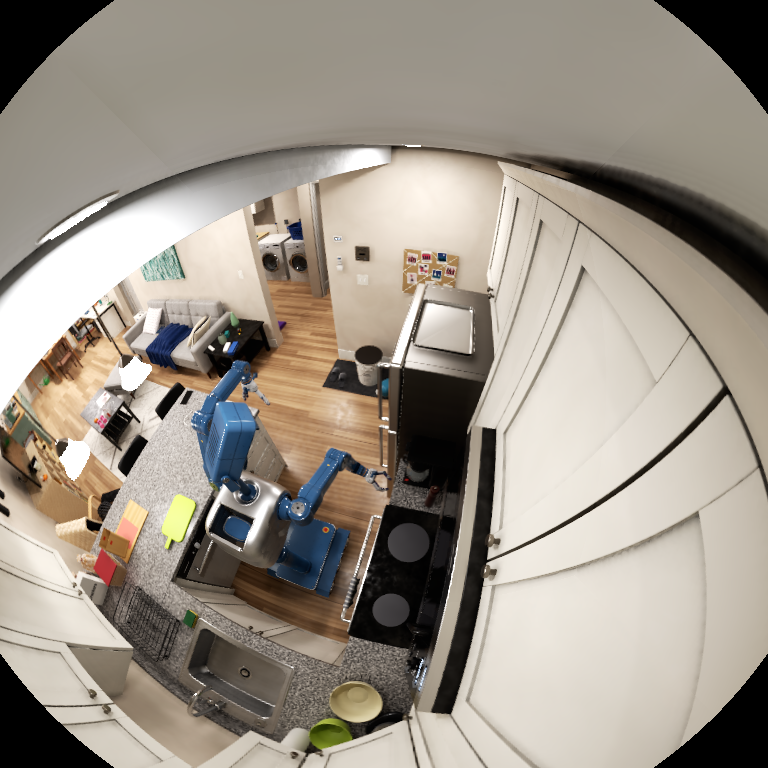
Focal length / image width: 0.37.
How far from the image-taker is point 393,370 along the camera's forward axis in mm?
1159

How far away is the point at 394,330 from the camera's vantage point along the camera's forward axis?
309.2cm

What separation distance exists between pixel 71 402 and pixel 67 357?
3.838 ft

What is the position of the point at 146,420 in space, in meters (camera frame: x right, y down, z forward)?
(-3.219, 0.495, 2.863)

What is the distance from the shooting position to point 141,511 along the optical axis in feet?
4.163

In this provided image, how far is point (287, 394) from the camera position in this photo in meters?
3.204

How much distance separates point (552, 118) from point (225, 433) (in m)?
0.882

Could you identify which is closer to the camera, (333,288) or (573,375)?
(573,375)

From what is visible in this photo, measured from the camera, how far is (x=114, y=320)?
4.177 metres

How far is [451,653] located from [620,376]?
1.927 ft

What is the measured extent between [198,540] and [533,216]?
7.428 ft

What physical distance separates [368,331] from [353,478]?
64.16 inches

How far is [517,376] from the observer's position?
0.637 m

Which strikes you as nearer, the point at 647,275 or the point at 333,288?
the point at 647,275

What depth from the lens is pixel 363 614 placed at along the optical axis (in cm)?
105.1

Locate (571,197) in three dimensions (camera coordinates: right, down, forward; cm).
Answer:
(29.1, -28.9, 30.3)

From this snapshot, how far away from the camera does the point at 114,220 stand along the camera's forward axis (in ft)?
0.922

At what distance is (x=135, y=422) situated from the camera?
282.8 centimetres

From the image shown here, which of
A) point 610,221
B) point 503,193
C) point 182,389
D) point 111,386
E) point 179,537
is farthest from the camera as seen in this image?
point 111,386

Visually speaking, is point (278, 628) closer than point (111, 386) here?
Yes

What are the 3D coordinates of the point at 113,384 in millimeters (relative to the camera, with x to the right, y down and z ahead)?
(-3951, 7, 2787)

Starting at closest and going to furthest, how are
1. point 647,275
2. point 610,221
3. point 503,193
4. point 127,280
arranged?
point 647,275 < point 610,221 < point 503,193 < point 127,280

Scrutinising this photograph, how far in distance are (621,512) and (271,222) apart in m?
6.351
